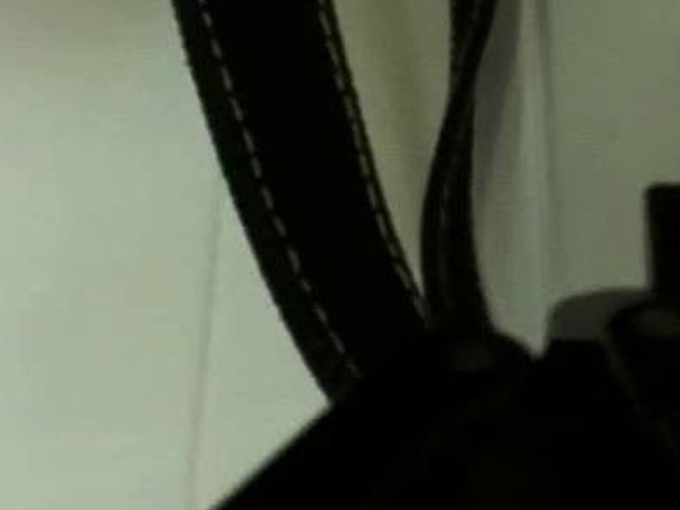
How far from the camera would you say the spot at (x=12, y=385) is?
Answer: 331 mm
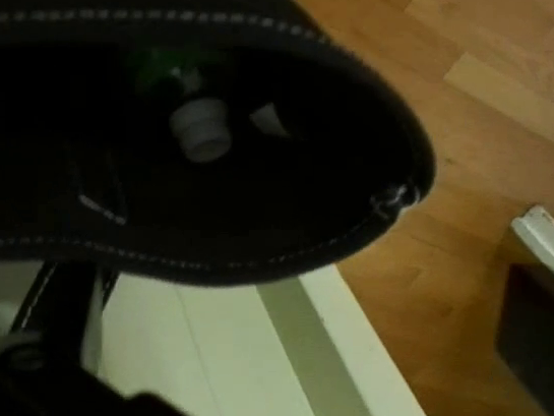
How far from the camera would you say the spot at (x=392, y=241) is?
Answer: 1519 mm
